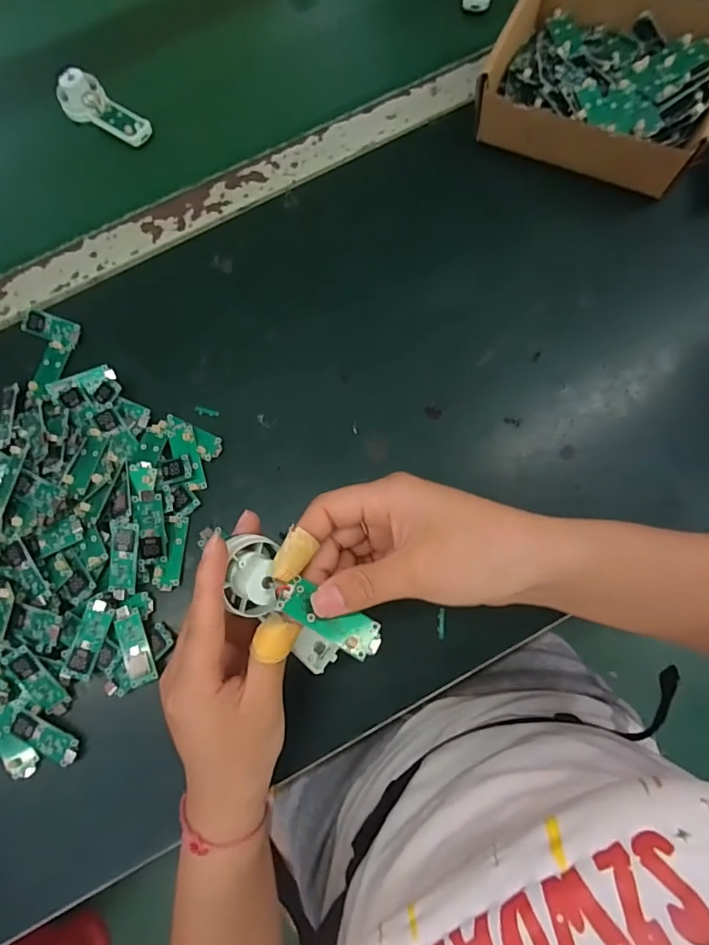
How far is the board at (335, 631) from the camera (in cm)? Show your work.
Edge pixels: (277, 588), (379, 648)
True size: about 5.5 cm
Apparent size = sqrt((379 - 277)^2 + (648 - 588)^2) = 118 px
Focal length: about 490 px
Depth = focal length * true size / apparent size = 490 * 5.5 / 118 = 22.8 cm
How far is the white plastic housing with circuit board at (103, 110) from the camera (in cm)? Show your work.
Edge pixels: (58, 76), (143, 145)
True size: about 9.7 cm
Apparent size = sqrt((143 - 58)^2 + (145 - 76)^2) = 109 px
Depth = focal length * true size / apparent size = 490 * 9.7 / 109 = 43.6 cm
